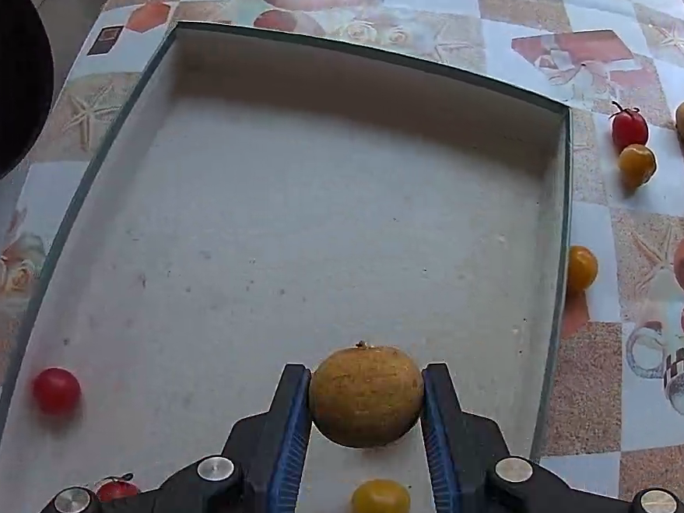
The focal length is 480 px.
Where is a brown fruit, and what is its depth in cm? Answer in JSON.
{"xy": [363, 391], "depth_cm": 10.5}
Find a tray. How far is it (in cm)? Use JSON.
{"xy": [282, 198], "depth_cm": 22.0}
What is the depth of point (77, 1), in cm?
93.2
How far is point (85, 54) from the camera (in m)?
0.26
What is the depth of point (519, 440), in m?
0.17
